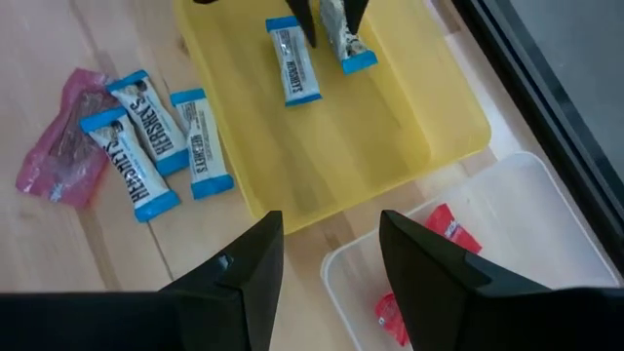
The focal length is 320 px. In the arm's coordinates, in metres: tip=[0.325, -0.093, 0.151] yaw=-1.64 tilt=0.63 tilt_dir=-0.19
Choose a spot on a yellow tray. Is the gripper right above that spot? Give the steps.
Yellow tray: at (322, 152)
Going straight down, the gripper lands at: (305, 246)
Offset right in the picture ≈ 0.013 m
Offset up in the picture ≈ 0.080 m
Picture right, in the arm's axes = (cos(yaw), sin(yaw)) = (cos(-1.64), sin(-1.64)) = (-0.069, -0.998)
Picture up, in the arm's axes = (-sin(yaw), cos(yaw)) = (0.998, -0.069)
Move = offset right × picture right + offset up × picture up = 0.013 × (-0.069, -0.998) + 0.080 × (0.998, -0.069) = (0.079, -0.018) m
Target = tip + move = (0.325, -0.093) + (0.079, -0.018) = (0.404, -0.111) m
Length of the move = √(0.079² + (-0.018)²) = 0.081 m
Lined up (within 0.02 m)? 0.081 ≥ 0.02, so no
